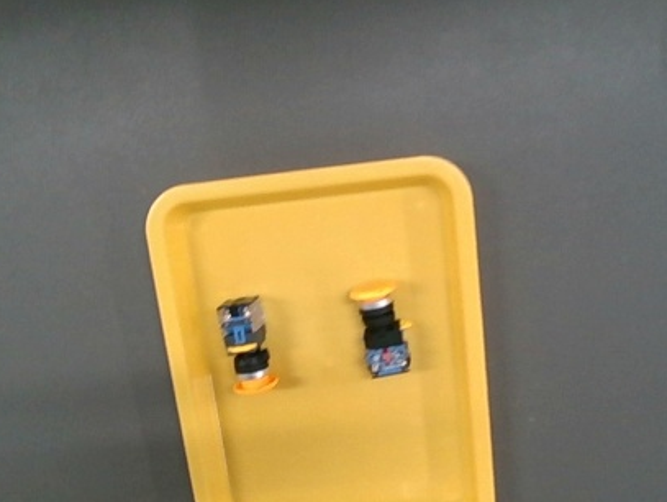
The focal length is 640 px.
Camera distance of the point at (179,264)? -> Somewhere near 54.2 centimetres.
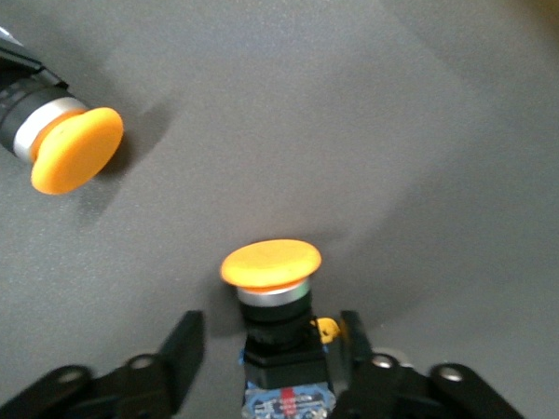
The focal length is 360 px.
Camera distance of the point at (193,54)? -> Somewhere near 15.0 centimetres.
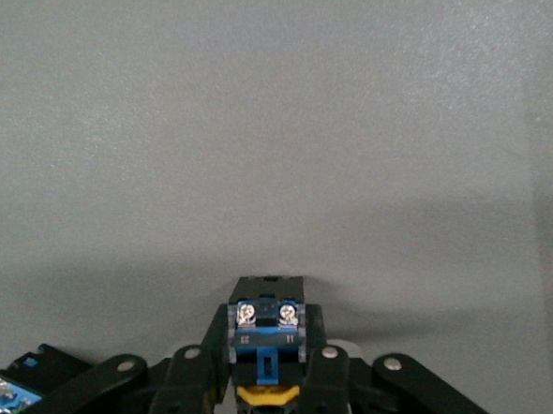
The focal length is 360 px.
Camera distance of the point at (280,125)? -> Somewhere near 16.7 centimetres.
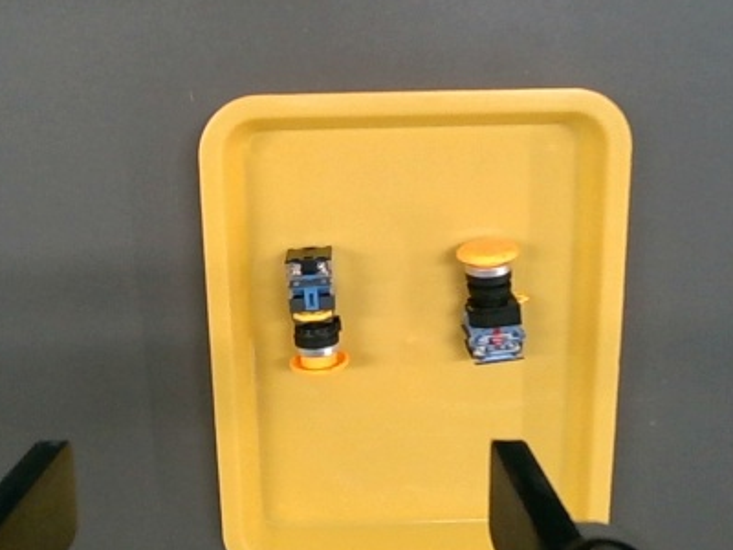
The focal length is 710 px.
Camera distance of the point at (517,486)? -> Somewhere near 13.3 centimetres.
